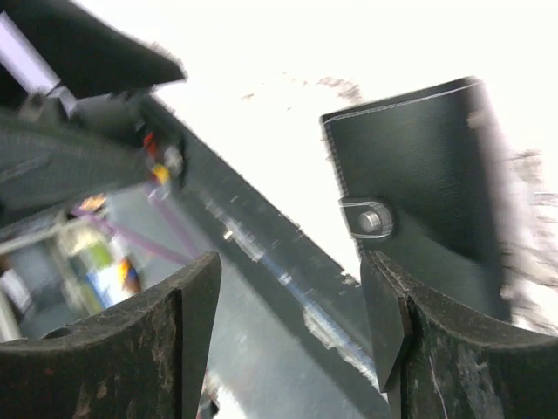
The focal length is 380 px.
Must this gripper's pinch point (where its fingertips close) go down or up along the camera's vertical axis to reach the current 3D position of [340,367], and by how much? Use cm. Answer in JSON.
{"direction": "down", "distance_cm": 10.8}

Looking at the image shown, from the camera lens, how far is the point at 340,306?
0.895 feet

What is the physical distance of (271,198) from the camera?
0.290 metres

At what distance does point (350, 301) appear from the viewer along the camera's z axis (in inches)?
10.27

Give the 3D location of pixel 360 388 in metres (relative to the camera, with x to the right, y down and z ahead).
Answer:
(0.064, 0.140, 0.289)

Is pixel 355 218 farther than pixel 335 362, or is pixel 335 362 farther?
pixel 335 362

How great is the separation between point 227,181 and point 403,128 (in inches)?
8.40

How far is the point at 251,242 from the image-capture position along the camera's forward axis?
1.135 feet

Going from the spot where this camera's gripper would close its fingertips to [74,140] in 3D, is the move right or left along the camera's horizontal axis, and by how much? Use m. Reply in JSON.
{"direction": "left", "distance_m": 0.084}

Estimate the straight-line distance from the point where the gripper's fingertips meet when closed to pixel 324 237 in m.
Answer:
0.109

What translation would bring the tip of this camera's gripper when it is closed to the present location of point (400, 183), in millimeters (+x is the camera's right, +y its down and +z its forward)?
(47, -30, 10)

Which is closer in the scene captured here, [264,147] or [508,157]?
[508,157]

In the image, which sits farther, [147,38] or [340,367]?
[147,38]

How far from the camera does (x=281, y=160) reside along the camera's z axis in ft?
0.855

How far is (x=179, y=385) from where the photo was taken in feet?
0.324

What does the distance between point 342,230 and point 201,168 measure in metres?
0.186

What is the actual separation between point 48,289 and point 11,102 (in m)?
2.365

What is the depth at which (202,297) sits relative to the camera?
120mm

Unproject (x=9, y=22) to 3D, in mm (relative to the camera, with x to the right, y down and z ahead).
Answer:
(-133, -93, 197)

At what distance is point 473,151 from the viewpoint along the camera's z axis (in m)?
0.138

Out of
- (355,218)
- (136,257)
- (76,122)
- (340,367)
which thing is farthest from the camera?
(136,257)

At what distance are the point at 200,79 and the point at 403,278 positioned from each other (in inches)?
10.02

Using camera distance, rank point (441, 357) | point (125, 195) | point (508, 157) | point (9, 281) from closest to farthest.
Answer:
point (441, 357), point (508, 157), point (125, 195), point (9, 281)

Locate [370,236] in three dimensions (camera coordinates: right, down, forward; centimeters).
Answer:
(4.4, 1.3, 17.9)

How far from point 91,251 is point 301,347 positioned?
2419 millimetres

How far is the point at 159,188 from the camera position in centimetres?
50.2

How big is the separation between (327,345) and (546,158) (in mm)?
225
